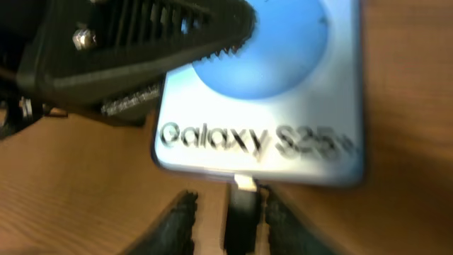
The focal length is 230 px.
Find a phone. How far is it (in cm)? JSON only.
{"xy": [260, 117], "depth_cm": 7.7}
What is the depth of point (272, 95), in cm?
7.7
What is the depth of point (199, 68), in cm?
8.8
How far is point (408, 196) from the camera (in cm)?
22.4
